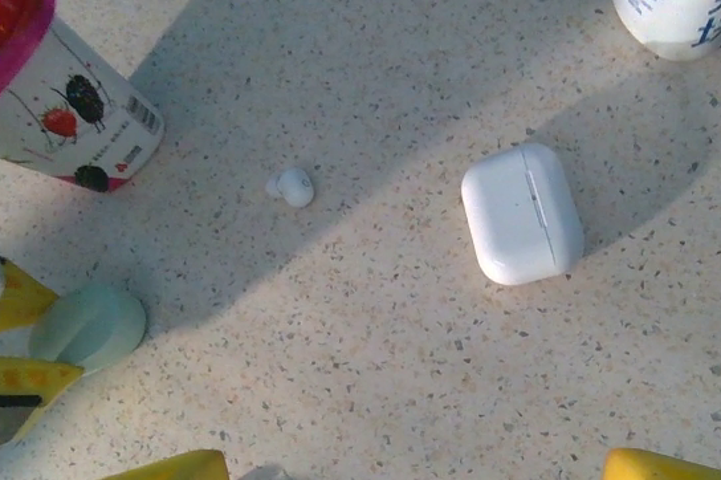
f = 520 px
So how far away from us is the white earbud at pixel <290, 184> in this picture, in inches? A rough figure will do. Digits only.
10

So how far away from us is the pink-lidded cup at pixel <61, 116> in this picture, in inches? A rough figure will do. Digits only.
10

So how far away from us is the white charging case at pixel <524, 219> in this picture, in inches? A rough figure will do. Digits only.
8

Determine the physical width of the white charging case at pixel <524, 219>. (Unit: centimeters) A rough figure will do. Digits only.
4

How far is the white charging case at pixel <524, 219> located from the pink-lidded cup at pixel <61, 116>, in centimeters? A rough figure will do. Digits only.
23

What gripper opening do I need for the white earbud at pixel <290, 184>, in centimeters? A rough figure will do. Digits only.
2

